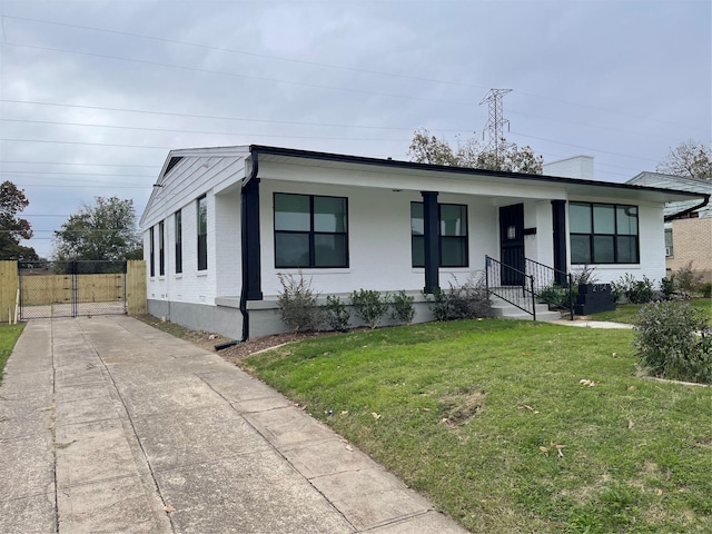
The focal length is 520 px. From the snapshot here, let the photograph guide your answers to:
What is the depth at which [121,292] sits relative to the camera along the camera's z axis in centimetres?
2806

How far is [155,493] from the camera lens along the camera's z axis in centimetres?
378

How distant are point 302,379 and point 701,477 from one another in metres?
4.47

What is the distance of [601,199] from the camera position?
49.6 ft

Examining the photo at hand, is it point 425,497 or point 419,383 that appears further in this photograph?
point 419,383

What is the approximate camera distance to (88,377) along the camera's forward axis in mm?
7637

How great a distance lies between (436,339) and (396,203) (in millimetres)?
5284

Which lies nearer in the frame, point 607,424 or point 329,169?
point 607,424

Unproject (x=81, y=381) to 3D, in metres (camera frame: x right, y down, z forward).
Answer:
(-3.91, 1.63, 7.41)

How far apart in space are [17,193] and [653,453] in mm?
51068

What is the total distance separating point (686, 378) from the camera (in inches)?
193

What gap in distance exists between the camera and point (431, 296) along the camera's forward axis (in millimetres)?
11438

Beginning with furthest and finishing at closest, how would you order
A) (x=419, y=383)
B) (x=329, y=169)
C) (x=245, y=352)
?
(x=329, y=169)
(x=245, y=352)
(x=419, y=383)

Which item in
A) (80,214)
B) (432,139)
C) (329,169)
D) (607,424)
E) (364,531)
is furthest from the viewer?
(80,214)

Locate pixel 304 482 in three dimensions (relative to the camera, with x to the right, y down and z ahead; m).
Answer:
(-0.39, 1.64, 3.95)

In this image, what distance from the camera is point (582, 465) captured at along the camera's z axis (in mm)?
3453

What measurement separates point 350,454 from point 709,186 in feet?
79.4

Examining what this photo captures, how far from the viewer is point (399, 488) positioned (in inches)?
151

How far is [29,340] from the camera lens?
40.4ft

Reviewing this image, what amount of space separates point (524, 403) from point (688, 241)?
24832mm

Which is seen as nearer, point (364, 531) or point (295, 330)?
point (364, 531)

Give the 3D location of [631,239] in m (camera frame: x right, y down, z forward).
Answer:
(8.32, -0.82, 15.70)

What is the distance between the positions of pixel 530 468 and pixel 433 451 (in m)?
0.81
